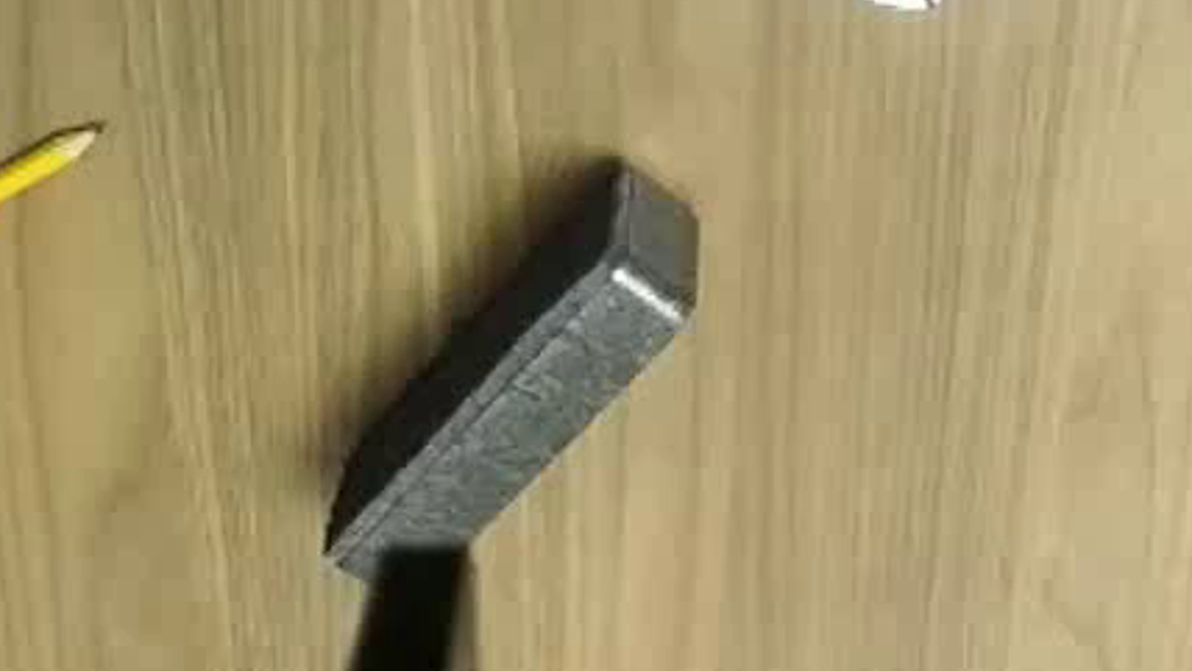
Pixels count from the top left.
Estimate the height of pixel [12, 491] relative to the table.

It's 0.000 metres up.

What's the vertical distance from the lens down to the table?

The camera is at 0.471 metres.

